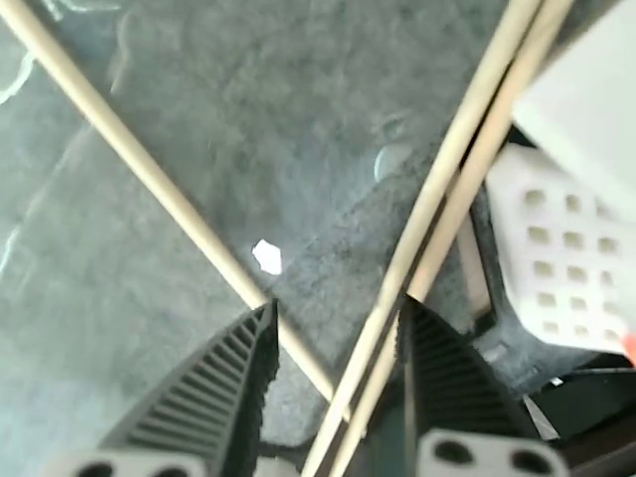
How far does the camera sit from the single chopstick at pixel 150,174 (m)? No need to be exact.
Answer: 0.13 metres or so.
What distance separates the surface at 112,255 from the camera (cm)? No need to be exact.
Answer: I'd say 15 centimetres.
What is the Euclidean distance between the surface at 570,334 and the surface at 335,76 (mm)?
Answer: Around 103 millimetres.
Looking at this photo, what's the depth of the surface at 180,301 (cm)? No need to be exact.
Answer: Looks like 16 centimetres.
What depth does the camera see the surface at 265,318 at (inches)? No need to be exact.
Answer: That's 5 inches.
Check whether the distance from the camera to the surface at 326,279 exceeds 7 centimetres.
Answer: Yes
